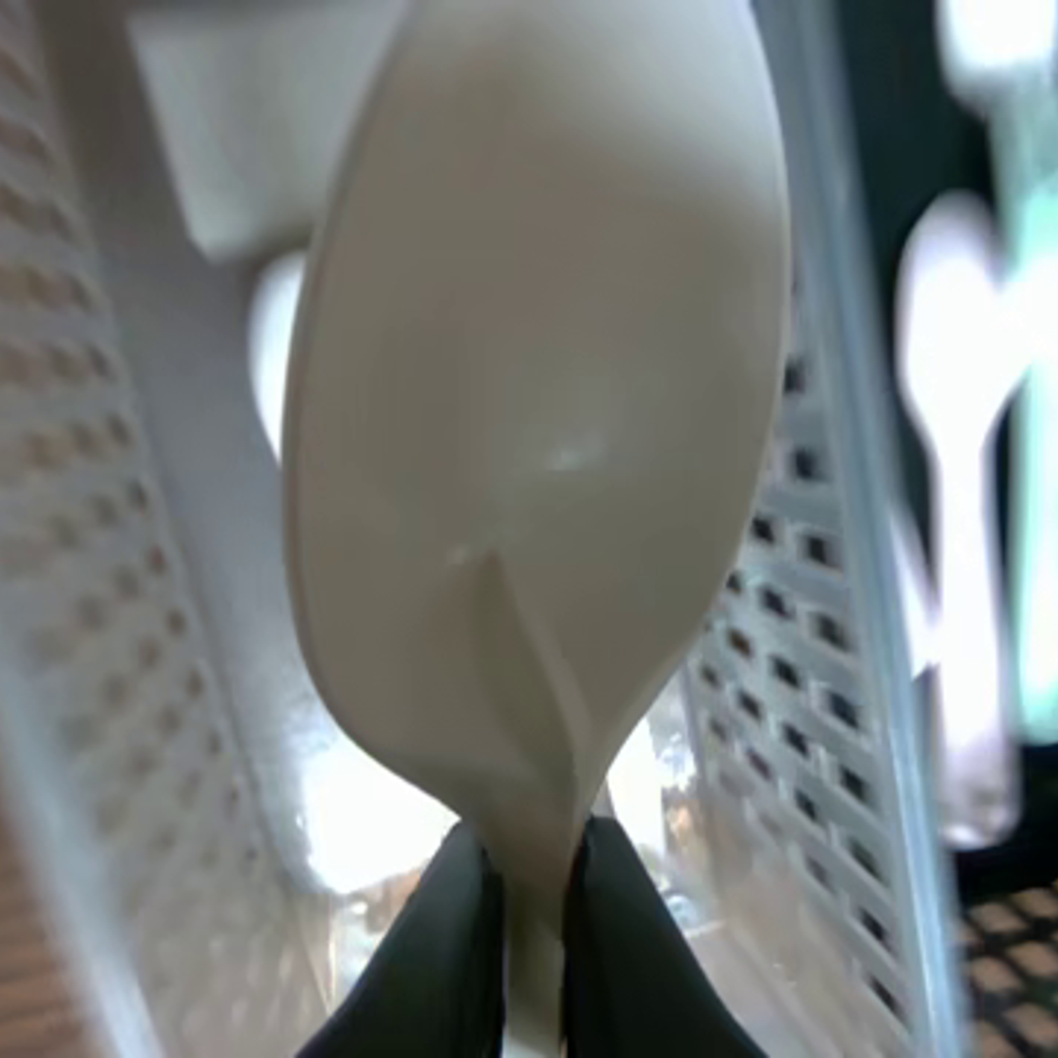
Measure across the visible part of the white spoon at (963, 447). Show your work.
Physical size ≈ 15.8 cm
Endpoints: (963, 195), (963, 844)
Size in pixels = 844 − 195 = 649 px
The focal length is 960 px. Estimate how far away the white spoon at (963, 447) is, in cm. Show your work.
Depth = focal length × physical size ÷ size in pixels = 960 × 15.8 ÷ 649 = 23.4 cm
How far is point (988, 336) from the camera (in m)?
0.220
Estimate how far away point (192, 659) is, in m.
0.204
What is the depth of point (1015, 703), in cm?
23.9
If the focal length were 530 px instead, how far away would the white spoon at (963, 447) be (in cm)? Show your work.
Depth = focal length × physical size ÷ size in pixels = 530 × 15.8 ÷ 649 = 12.9 cm
